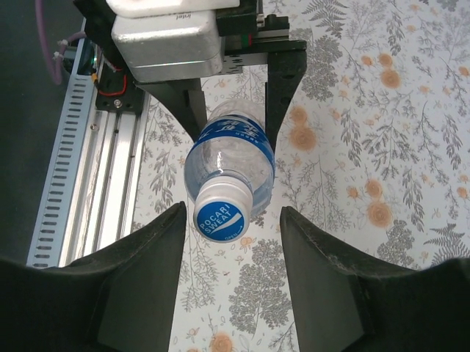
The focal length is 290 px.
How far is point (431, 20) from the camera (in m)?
0.591
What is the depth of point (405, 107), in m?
0.523
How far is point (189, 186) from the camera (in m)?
0.186
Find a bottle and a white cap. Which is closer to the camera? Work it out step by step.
Bottle: pixel (229, 165), depth ≈ 17.3 cm
White cap: pixel (224, 201), depth ≈ 14.3 cm
Compare the depths: 14.3 < 17.3
Answer: white cap
